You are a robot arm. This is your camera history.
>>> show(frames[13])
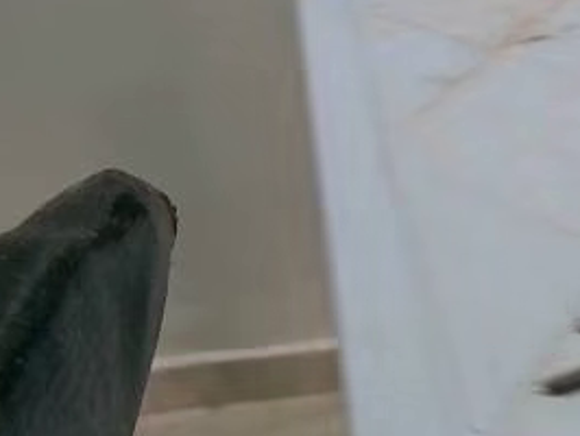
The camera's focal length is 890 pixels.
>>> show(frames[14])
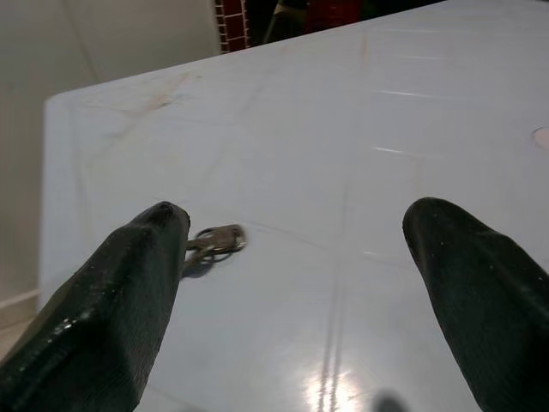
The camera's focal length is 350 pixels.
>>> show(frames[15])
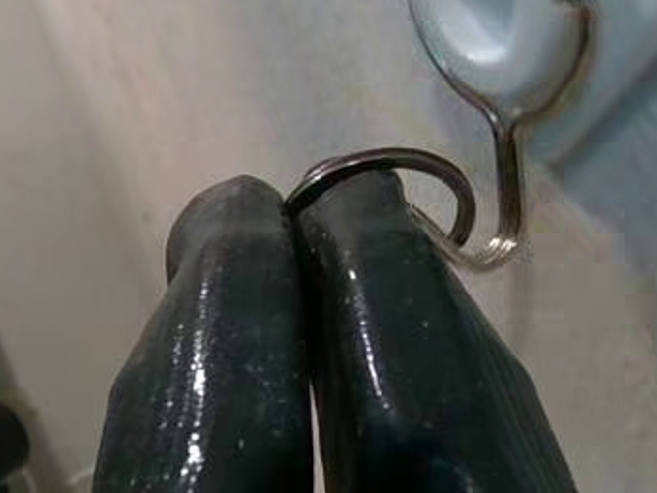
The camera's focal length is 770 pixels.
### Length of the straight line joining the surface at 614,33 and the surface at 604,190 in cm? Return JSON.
{"answer_cm": 2.7}

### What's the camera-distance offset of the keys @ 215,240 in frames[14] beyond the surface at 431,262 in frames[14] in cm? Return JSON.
{"answer_cm": 12.8}

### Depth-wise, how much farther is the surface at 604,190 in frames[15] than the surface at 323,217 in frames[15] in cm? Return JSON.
{"answer_cm": 2.1}

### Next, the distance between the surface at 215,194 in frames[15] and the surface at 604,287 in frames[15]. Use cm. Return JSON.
{"answer_cm": 6.4}

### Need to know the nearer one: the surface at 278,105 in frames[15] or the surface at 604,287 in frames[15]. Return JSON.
{"answer": "surface at 604,287 in frames[15]"}

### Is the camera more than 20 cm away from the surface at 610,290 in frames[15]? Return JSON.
{"answer": false}

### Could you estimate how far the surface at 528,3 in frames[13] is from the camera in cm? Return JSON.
{"answer_cm": 49.9}

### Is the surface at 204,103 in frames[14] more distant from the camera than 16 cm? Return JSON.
{"answer": true}

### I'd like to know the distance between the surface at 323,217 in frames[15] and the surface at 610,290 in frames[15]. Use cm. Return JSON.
{"answer_cm": 5.4}

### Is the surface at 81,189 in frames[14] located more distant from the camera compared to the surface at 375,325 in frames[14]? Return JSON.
{"answer": true}

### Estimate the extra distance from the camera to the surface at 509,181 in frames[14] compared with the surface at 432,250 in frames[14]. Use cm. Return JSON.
{"answer_cm": 15.4}

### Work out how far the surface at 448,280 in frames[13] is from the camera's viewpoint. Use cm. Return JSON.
{"answer_cm": 30.7}

